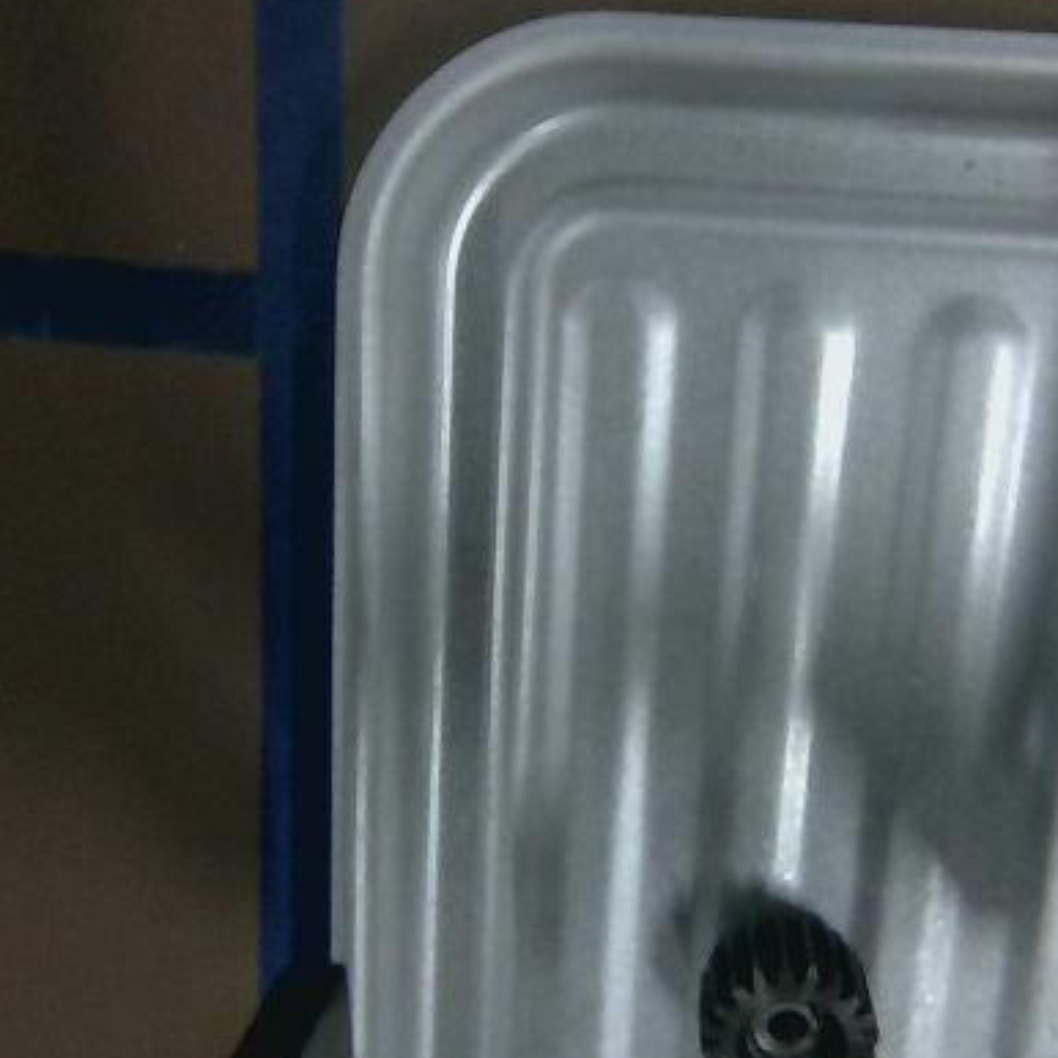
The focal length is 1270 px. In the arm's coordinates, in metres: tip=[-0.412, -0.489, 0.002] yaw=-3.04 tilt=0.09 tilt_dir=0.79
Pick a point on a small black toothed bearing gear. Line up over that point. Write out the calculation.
Small black toothed bearing gear: at (785, 1010)
Going straight down, the gripper lands at: (729, 987)
Error right in the image ≈ 0.007 m
Error up in the image ≈ -0.001 m
Image right, in the arm's axes = (cos(yaw), sin(yaw)) = (cos(-3.04), sin(-3.04)) = (-0.995, -0.101)
Image up, in the arm's axes = (-sin(yaw), cos(yaw)) = (0.101, -0.995)
Move = error right × image right + error up × image up = 0.007 × (-0.995, -0.101) + (-0.001) × (0.101, -0.995) = (-0.007, 0.000) m
Goal = tip + move = (-0.412, -0.489) + (-0.007, 0.000) = (-0.419, -0.489) m
Length of the move = √((-0.007)² + 0.000²) = 0.007 m
Lined up to begin with (within 0.02 m)? 0.007 < 0.02, so yes
